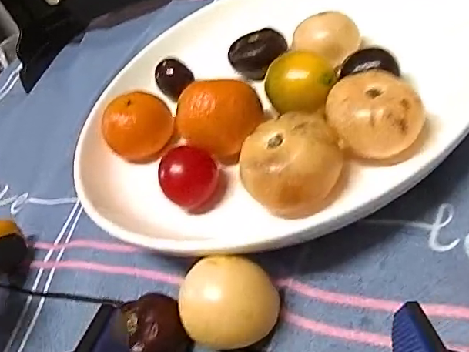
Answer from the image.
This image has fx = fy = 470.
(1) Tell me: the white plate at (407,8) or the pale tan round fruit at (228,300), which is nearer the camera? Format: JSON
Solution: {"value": "pale tan round fruit"}
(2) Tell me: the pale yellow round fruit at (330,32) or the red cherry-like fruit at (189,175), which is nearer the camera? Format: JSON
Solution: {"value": "red cherry-like fruit"}
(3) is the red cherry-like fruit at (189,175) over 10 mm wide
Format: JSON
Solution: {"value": true}
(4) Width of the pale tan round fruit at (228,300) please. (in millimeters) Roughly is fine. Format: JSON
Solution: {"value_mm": 39}
